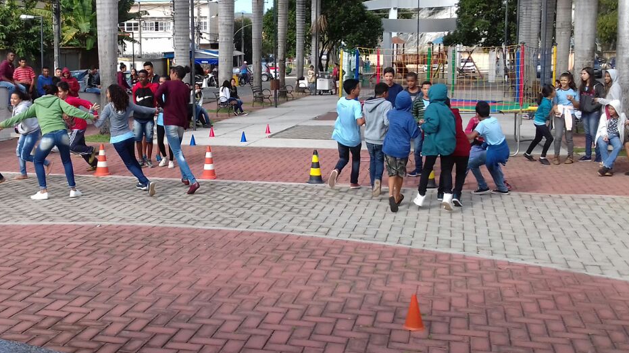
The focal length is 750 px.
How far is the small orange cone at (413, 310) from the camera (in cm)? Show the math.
Edge pixels: (412, 294), (420, 330)
Actual span ≈ 27.9 cm
Apparent span = √((420 − 412)² + (330 − 294)²) = 37 px
Distance = focal length × actual span ÷ apparent span = 750 × 27.9 ÷ 37 = 565.5 cm
